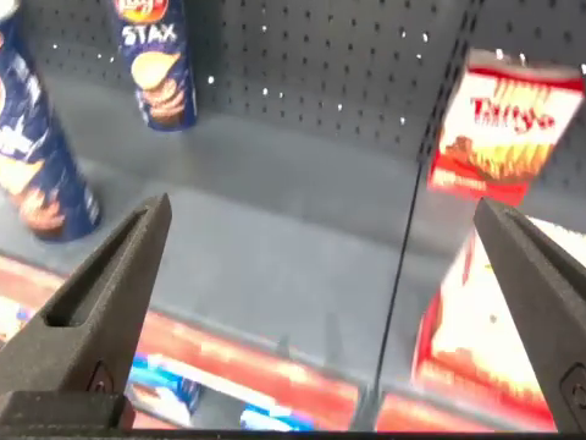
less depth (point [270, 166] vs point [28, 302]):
point [28, 302]
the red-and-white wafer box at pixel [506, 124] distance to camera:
39.7 cm
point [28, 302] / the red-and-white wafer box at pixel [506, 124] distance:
49.8 cm
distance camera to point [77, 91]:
56.7 cm
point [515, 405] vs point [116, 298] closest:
point [116, 298]
